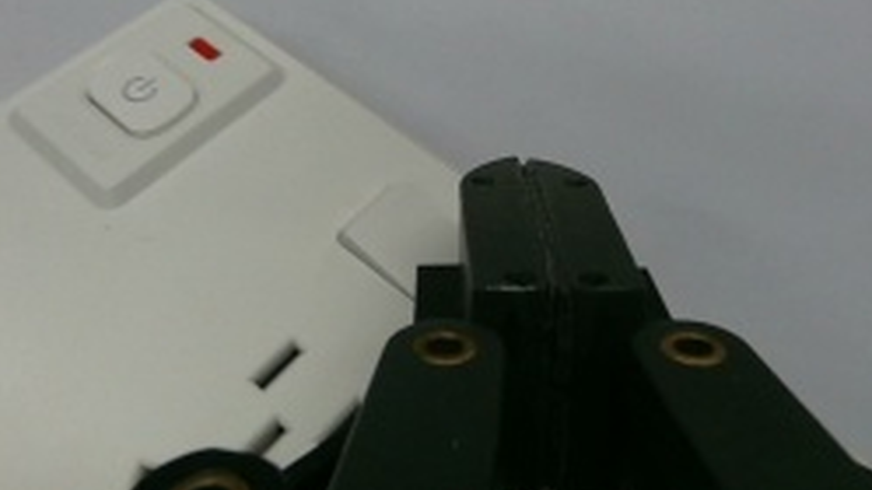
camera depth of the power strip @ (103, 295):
10.8 cm
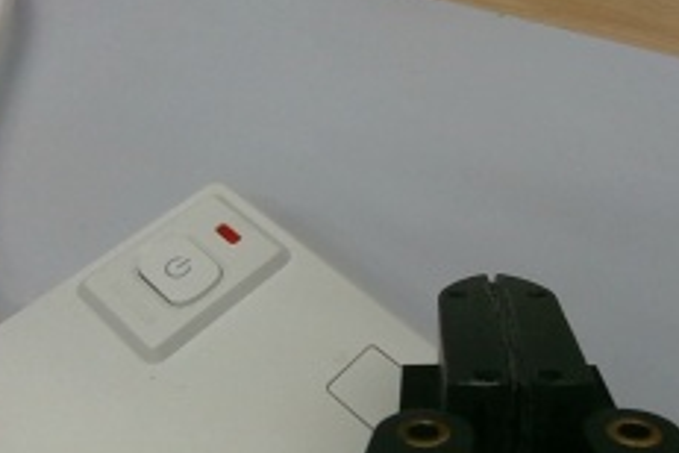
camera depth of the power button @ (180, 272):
13.9 cm
